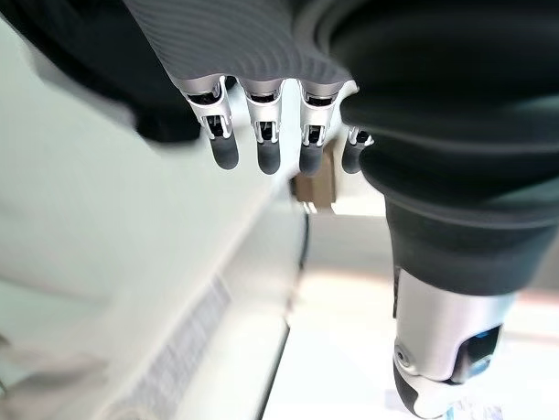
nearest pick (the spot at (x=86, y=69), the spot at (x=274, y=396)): The spot at (x=86, y=69)
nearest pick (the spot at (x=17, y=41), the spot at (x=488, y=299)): The spot at (x=488, y=299)
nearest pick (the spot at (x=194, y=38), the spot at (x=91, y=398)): The spot at (x=194, y=38)
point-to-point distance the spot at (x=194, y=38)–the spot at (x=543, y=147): 78 mm
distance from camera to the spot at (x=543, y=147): 47 mm
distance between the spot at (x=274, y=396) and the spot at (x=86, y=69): 2103 mm
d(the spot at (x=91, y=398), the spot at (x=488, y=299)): 496 mm
